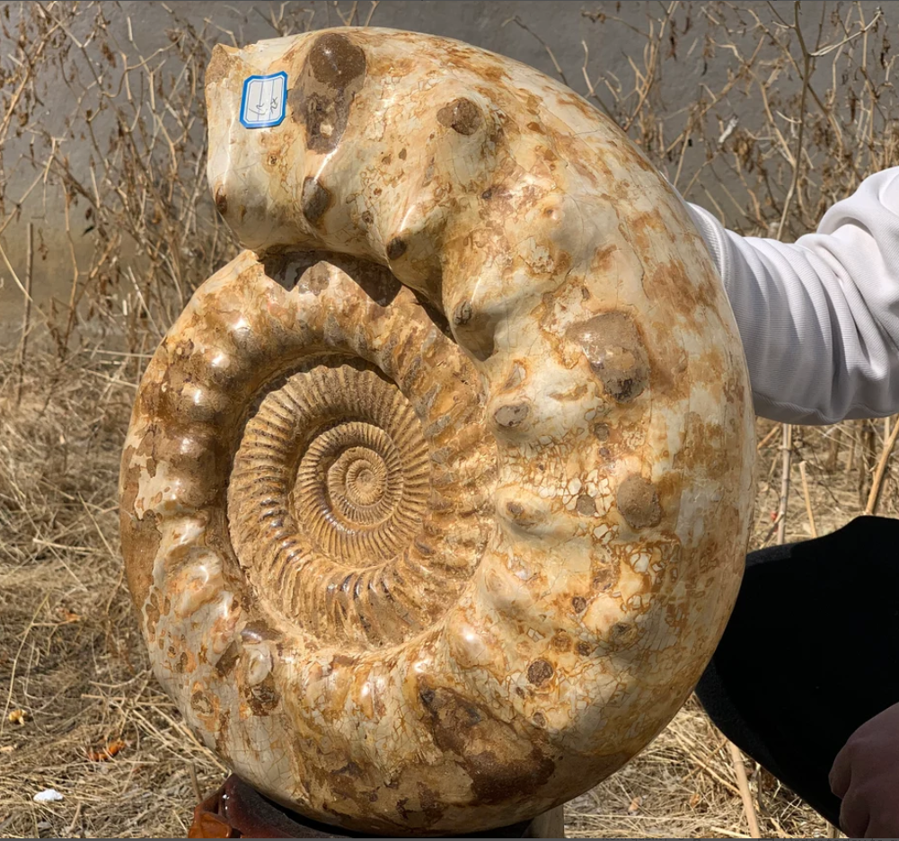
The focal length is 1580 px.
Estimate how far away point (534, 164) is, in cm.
89.1
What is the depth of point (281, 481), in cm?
102.8
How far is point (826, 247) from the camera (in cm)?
105.6
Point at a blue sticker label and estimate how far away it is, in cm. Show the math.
Position in the image: (263, 101)
Edges: (251, 128), (277, 73)
Apparent span = sqrt((277 - 251)^2 + (128 - 73)^2) = 61 px
Physical span ≈ 3.7 cm
Distance from the camera = focal length * physical span / apparent span = 1580 * 3.7 / 61 = 95.8 cm
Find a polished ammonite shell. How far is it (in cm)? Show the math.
Position in the image: (433, 444)
Edges: (433, 39), (438, 832)
Apparent span = sqrt((438 - 433)^2 + (832 - 39)^2) = 793 px
Physical span ≈ 46.8 cm
Distance from the camera = focal length * physical span / apparent span = 1580 * 46.8 / 793 = 93.2 cm
